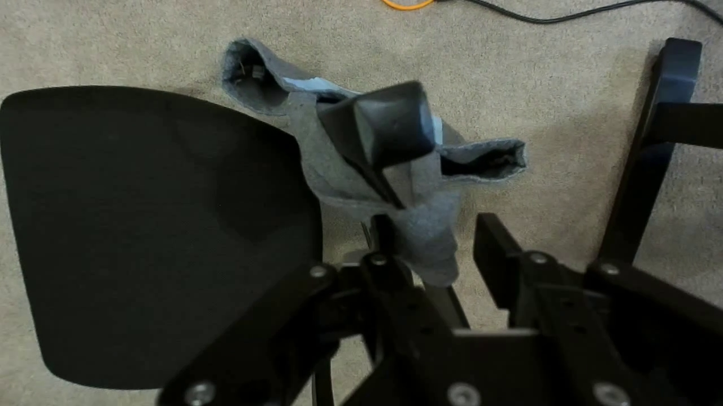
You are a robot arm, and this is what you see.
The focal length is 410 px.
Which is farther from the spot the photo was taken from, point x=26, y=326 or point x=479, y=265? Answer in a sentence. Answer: Looking at point x=26, y=326 and point x=479, y=265, the one further back is point x=26, y=326.
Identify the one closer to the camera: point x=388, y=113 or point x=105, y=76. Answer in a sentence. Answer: Of the two, point x=388, y=113 and point x=105, y=76, the one nearest the camera is point x=388, y=113.
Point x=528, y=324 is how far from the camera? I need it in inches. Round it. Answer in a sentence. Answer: Point x=528, y=324 lies at roughly 5in from the camera.
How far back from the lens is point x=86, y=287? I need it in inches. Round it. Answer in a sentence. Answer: The range from the camera to point x=86, y=287 is 23in.
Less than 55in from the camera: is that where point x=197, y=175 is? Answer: yes
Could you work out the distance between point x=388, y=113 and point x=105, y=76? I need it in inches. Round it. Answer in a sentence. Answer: Measured point to point, point x=388, y=113 and point x=105, y=76 are 43in apart.
